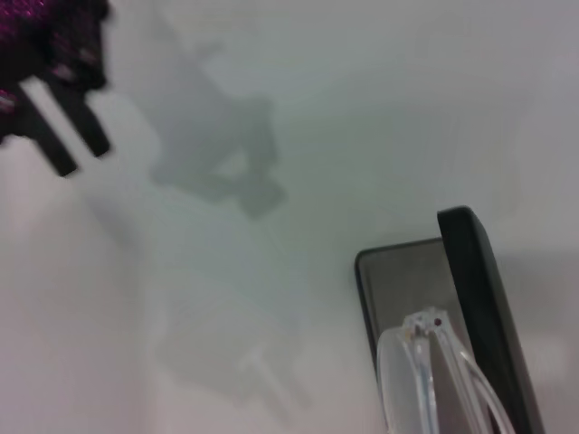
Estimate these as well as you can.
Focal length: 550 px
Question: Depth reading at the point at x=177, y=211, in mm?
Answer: 360 mm.

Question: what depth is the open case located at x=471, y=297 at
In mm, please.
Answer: 262 mm.

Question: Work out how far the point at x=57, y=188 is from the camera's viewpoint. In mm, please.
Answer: 368 mm.

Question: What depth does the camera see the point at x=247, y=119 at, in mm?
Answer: 384 mm.

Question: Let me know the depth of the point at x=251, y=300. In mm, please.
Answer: 339 mm.

